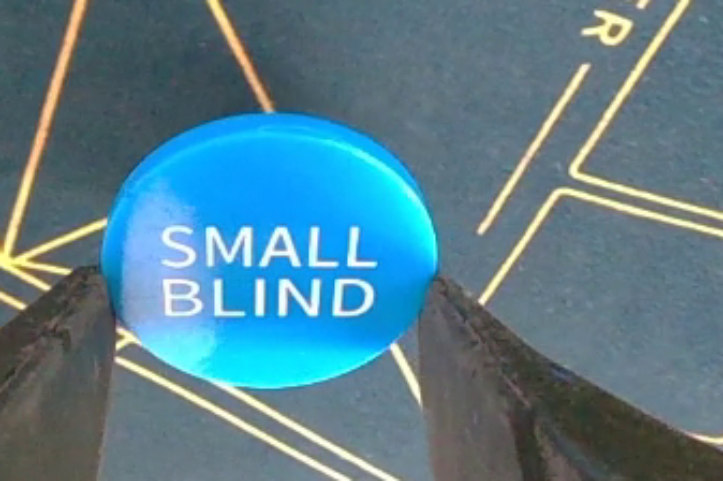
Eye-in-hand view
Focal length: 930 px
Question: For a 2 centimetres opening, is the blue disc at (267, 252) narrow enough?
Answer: no

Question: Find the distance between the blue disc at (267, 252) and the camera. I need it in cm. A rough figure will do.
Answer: 14 centimetres

